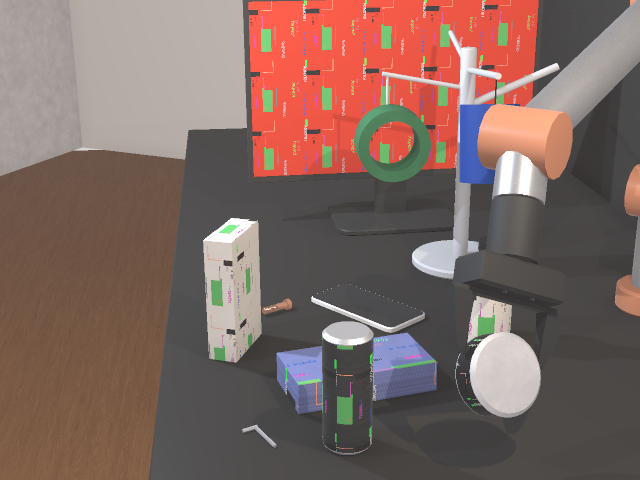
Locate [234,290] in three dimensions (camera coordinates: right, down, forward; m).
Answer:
(-0.106, 0.062, 1.182)

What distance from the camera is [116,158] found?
5.419m

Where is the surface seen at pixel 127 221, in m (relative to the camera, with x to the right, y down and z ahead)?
(-0.873, -0.084, 4.341)

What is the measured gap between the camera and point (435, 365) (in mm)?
1129

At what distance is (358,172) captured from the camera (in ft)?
5.635

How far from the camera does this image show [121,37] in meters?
5.315

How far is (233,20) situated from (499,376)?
4280mm

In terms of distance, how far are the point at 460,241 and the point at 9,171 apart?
161.72 inches

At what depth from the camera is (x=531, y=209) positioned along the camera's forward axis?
0.989 m

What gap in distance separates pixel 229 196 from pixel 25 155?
365.1cm

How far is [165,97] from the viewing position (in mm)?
5313

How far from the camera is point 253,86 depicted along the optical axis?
164.1 cm

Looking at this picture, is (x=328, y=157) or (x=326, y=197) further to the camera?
(x=326, y=197)

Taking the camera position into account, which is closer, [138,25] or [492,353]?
[492,353]

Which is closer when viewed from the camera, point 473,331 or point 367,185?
point 473,331

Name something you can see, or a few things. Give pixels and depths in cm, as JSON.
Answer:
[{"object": "phone", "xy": [368, 308], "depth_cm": 135.2}]

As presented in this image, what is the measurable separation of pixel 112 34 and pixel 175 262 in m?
4.067

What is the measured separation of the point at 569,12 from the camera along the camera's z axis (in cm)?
201.3
